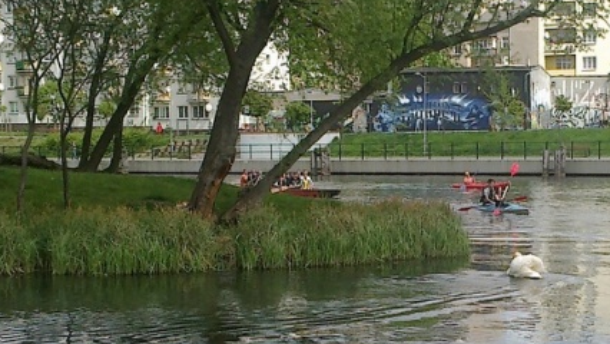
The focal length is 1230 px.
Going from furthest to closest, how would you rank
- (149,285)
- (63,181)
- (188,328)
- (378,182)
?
(378,182) → (63,181) → (149,285) → (188,328)

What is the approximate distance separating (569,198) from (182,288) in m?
33.1

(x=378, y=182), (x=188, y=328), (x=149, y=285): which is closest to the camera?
(x=188, y=328)

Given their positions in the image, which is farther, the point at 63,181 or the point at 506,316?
the point at 63,181

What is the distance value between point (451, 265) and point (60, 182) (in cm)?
1293

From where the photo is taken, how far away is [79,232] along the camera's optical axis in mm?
30219

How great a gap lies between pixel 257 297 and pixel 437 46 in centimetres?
829

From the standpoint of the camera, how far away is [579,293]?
86.5 feet

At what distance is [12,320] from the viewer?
23.7m

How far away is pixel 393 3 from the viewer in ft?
98.0

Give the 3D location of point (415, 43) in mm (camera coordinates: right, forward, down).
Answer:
(2854, 31480, -3291)

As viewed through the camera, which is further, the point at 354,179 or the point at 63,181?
the point at 354,179

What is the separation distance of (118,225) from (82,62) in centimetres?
1042

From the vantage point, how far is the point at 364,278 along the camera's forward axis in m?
29.0

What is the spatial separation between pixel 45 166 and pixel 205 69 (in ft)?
26.2

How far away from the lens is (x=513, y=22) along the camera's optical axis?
29156 mm

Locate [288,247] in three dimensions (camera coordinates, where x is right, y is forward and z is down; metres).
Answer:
(-0.40, 30.75, 1.88)

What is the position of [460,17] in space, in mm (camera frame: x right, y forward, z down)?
(3869, 30454, -3832)

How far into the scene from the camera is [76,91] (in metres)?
42.1

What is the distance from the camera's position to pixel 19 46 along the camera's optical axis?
116 ft

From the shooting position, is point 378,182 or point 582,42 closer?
point 582,42

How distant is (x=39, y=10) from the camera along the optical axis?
114 feet

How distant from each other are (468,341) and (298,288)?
23.7ft
